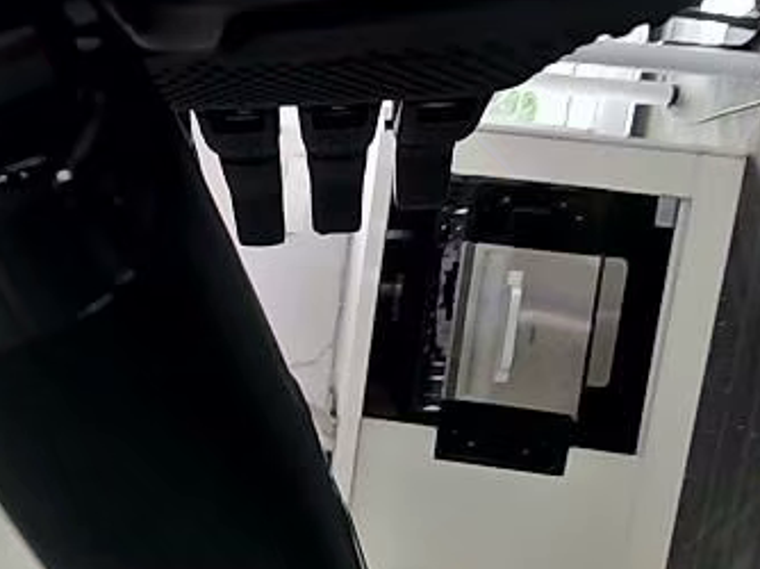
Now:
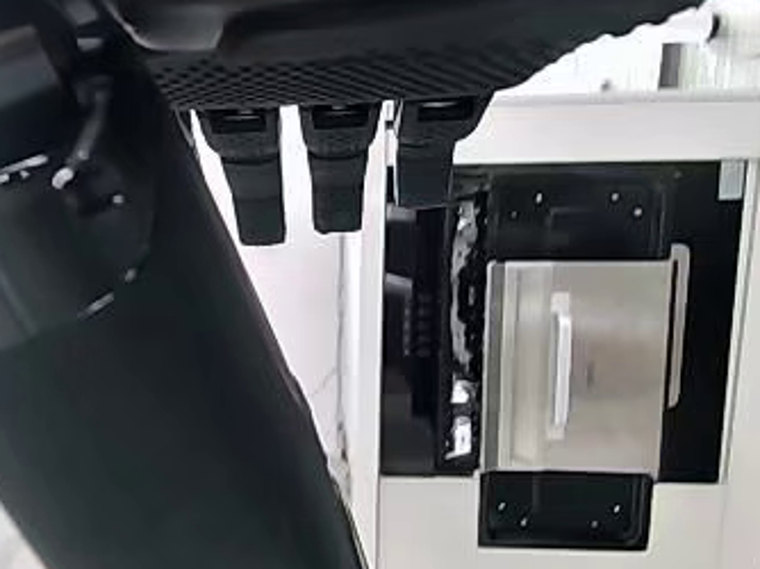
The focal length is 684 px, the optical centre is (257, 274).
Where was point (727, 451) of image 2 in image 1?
[645, 427]
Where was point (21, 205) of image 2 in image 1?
on the gripper
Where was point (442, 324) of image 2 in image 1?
[426, 298]
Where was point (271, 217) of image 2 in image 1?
on the gripper
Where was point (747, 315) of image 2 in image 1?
[669, 320]
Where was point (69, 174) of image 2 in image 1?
on the gripper
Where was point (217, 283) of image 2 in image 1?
on the gripper
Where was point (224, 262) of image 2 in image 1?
on the gripper
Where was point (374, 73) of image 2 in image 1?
on the gripper
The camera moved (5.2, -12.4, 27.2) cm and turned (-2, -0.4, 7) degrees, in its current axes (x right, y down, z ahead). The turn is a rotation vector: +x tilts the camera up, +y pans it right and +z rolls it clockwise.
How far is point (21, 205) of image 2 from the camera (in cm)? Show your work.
Same point in image 1: it moves with the camera, so can't triangulate
Estimated depth ≈ 5.3 cm
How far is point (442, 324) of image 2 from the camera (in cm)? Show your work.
Same point in image 1: (426, 298)
Lens distortion: small
Without the rotation = (426, 298) rotated by (2, 0.4, -7) degrees = (431, 253)
Parallax in y = 253 - 324 = -71 px
Pixels from centre = 253 - 274 = -21 px
Depth = (focal length × move down - pixels from centre × move ahead) / parallax = (684 × (-12.4) - (-21) × 27.2) / (-71) = (-8481.6 - (-571.2)) / (-71) = -7910.4 / (-71) = 111.4 cm
